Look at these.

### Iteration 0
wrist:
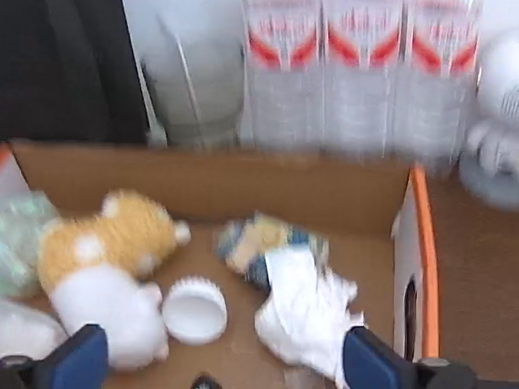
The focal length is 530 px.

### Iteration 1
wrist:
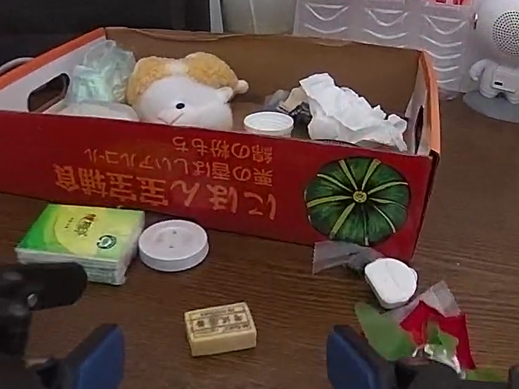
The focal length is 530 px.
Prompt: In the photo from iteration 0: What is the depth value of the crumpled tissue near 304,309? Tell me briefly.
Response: 304 mm, roughly.

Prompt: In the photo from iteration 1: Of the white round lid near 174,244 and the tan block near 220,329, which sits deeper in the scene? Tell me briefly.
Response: My answer is the white round lid.

